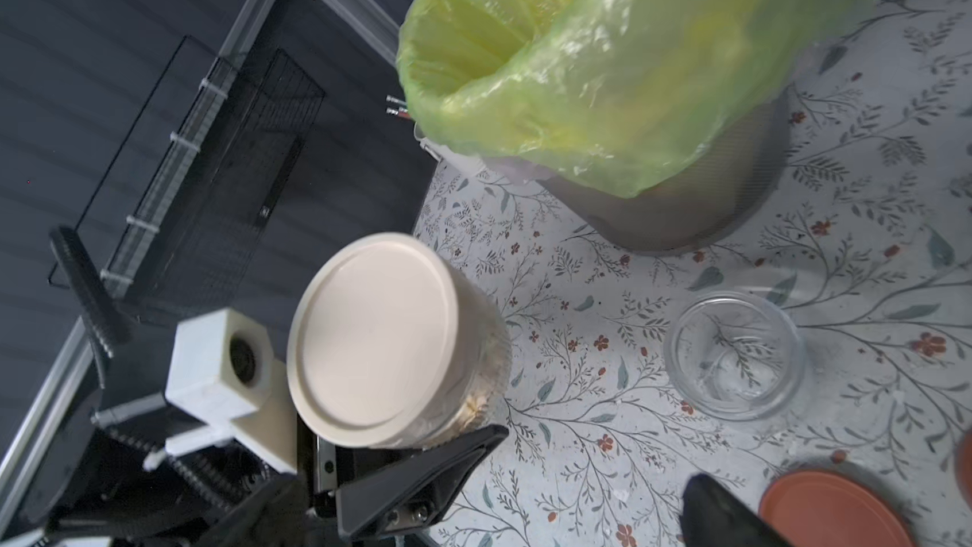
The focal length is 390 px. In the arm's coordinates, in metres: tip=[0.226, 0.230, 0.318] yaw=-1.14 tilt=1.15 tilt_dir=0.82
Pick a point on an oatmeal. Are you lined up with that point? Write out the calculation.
Oatmeal: pixel (479, 409)
Going straight down, the gripper lands at: (760, 519)
Offset right in the picture ≈ -0.051 m
Offset up in the picture ≈ 0.035 m
Picture right, in the arm's axes = (cos(yaw), sin(yaw)) = (cos(-1.14), sin(-1.14)) = (0.418, -0.909)
Picture up, in the arm's axes = (-sin(yaw), cos(yaw)) = (0.909, 0.418)
Move = offset right × picture right + offset up × picture up = -0.051 × (0.418, -0.909) + 0.035 × (0.909, 0.418) = (0.010, 0.061) m
Target = tip + move = (0.226, 0.230) + (0.010, 0.061) = (0.236, 0.291) m
Length of the move = √(0.010² + 0.061²) = 0.062 m
Lined up (within 0.02 m)? 0.062 ≥ 0.02, so no
